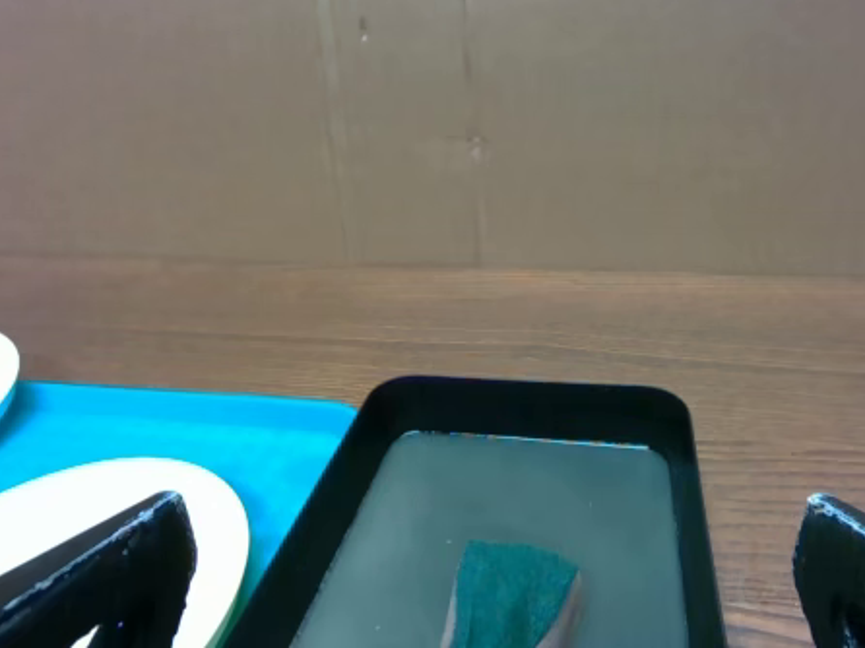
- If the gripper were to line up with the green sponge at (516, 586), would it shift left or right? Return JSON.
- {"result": "right"}
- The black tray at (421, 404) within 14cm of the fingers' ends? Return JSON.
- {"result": false}
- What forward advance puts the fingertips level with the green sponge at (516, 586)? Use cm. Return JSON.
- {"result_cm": 11.8}
